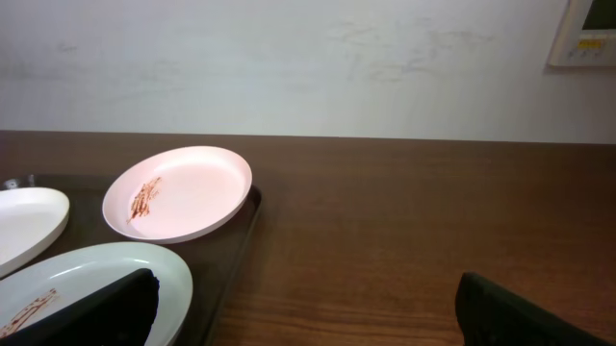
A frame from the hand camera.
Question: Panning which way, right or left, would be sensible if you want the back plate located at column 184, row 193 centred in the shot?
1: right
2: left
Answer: 2

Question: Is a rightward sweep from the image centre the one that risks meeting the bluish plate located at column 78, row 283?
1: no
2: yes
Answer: 1

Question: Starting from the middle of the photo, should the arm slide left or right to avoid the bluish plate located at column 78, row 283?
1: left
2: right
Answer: 2

